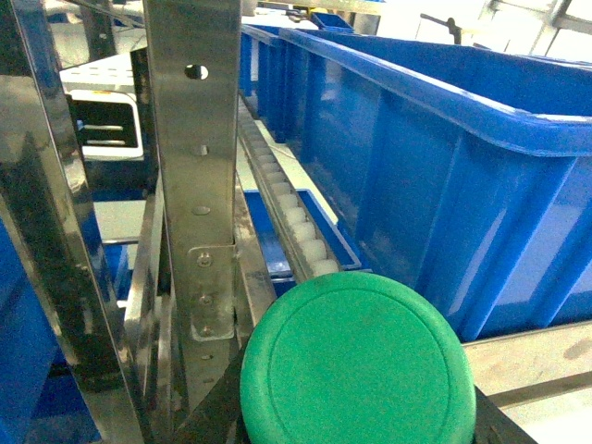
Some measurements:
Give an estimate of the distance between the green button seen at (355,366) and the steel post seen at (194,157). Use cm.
20.1cm
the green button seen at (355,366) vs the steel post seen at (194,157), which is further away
the steel post
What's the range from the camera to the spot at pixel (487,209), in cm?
21.3cm
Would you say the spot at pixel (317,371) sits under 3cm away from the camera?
no
